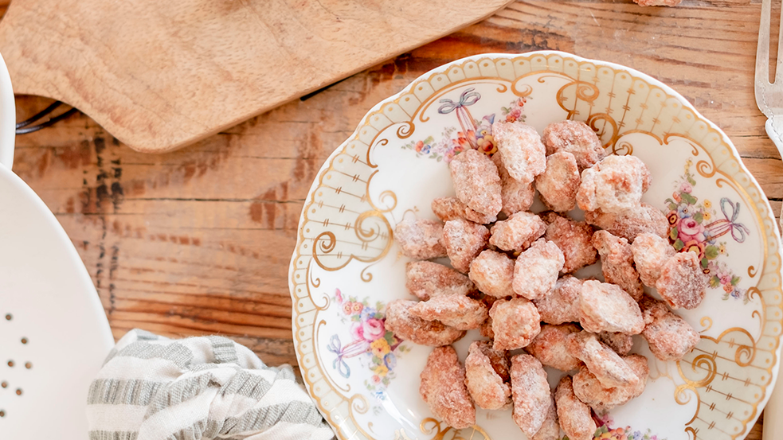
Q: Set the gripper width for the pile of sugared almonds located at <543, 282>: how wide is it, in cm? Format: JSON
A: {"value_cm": 10.3}
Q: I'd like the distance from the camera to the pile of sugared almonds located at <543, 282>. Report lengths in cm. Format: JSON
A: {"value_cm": 32.1}
